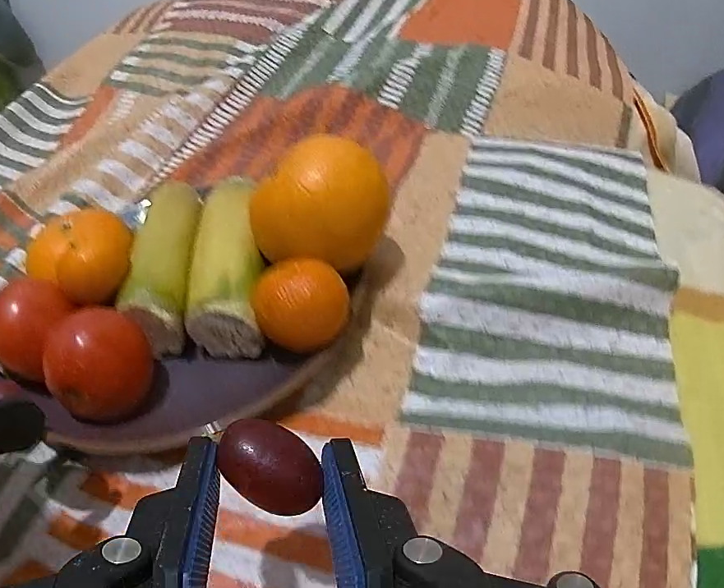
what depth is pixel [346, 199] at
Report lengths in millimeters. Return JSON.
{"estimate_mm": 203}
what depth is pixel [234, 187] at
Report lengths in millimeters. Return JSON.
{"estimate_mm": 267}
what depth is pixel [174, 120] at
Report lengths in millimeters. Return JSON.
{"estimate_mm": 370}
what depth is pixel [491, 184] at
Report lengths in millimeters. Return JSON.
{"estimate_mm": 296}
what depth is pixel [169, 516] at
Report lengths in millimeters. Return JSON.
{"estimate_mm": 80}
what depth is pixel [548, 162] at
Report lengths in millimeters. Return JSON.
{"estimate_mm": 310}
